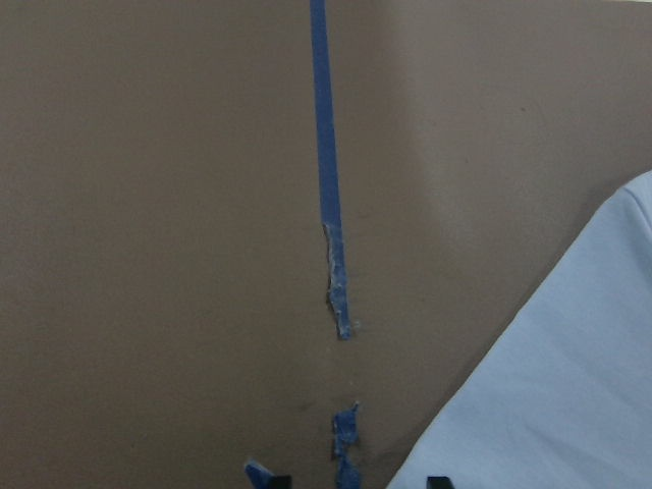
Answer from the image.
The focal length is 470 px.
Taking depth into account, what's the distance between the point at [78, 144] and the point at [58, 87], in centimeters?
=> 4.8 centimetres
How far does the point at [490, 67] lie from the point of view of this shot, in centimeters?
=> 30.4 centimetres
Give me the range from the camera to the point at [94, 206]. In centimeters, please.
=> 23.4 centimetres
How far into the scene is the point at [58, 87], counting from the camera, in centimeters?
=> 27.2 centimetres
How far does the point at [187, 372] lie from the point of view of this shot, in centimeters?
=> 19.5 centimetres
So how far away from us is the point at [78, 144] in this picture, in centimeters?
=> 25.2 centimetres
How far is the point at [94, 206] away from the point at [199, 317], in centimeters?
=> 8.2 centimetres
